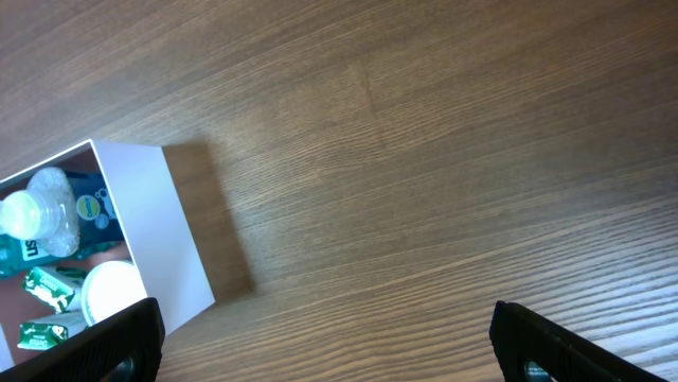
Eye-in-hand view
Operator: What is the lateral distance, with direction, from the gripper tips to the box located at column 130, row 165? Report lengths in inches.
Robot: left 8.0 in
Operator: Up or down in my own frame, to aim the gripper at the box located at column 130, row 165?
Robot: down
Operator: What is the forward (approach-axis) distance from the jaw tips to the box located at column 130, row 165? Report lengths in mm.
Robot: 244 mm
